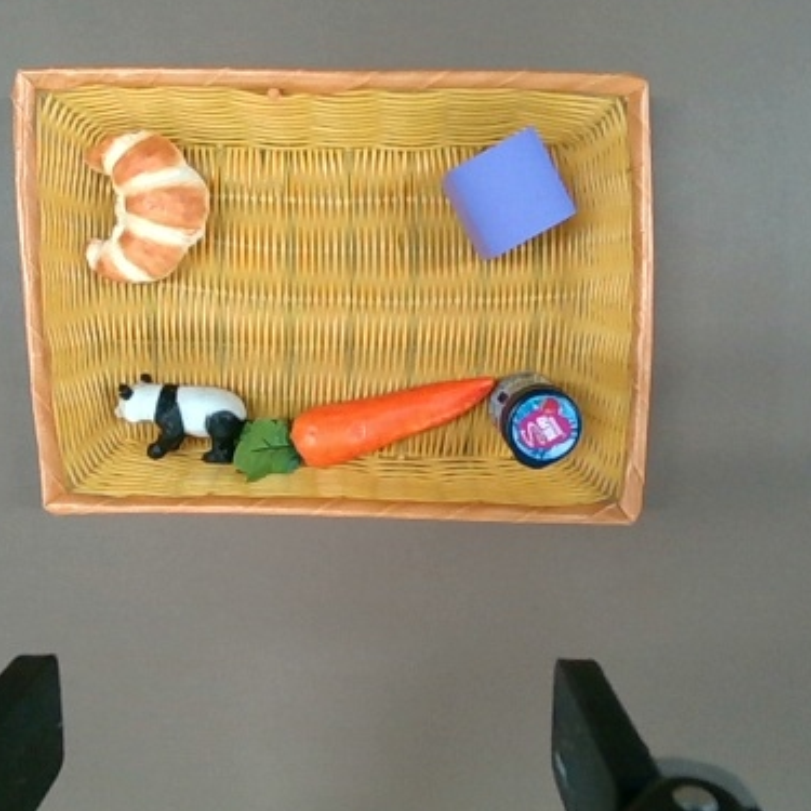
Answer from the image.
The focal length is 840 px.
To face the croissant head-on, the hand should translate 4.5 in left and 6.1 in up.
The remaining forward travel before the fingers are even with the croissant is 15.2 in.
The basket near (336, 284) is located 17.5 in from the end effector's fingertips.
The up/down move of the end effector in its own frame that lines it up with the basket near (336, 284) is 3.9 in up.
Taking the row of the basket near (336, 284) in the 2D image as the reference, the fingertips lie below it.
